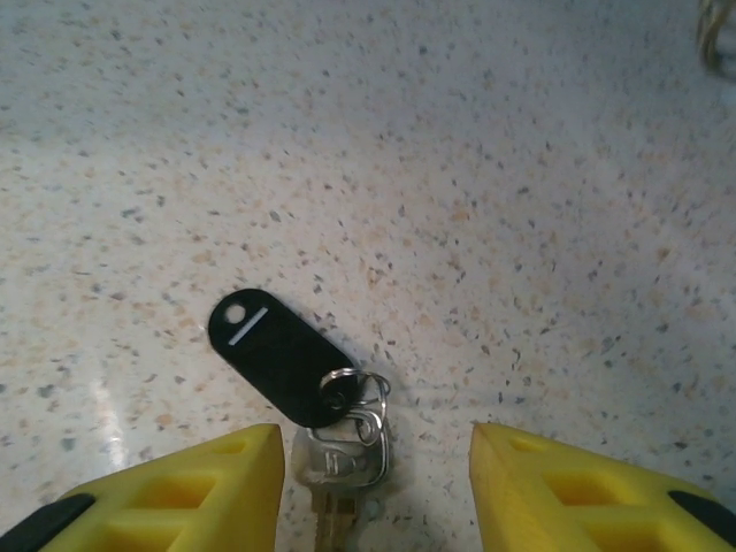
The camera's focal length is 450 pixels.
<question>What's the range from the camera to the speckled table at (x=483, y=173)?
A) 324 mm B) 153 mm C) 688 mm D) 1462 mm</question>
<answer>B</answer>
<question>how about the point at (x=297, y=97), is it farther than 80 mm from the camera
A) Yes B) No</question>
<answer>A</answer>
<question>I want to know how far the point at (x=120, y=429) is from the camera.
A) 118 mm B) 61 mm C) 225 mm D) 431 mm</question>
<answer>A</answer>
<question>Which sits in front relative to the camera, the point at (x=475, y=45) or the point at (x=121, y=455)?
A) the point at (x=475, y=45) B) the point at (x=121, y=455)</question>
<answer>B</answer>
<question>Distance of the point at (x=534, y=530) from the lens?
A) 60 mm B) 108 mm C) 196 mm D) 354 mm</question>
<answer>A</answer>
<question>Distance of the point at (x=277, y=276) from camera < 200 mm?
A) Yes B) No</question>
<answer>A</answer>
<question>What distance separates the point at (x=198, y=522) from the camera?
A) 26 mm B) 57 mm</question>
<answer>B</answer>
